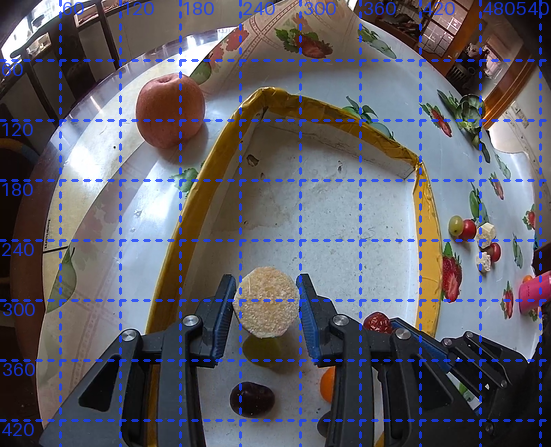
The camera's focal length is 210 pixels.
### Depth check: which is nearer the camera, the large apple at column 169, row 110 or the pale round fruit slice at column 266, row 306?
pale round fruit slice

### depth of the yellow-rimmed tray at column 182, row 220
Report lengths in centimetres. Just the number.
10.6

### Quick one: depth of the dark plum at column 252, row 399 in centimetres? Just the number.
9.7

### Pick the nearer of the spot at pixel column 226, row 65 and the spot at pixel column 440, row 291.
spot at pixel column 440, row 291

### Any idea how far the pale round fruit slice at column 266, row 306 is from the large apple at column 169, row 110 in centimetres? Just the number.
16.4

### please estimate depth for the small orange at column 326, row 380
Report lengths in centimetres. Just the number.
10.9

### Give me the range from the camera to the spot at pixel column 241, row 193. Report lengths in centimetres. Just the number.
16.9

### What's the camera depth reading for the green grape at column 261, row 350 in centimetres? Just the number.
11.3

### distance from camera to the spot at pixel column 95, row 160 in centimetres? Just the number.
20.5

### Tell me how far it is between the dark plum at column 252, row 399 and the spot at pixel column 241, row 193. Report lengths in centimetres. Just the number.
15.0

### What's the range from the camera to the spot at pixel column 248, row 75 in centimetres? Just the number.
21.7

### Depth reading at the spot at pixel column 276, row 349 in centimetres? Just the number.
11.6

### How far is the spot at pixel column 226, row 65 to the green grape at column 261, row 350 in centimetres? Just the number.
29.3

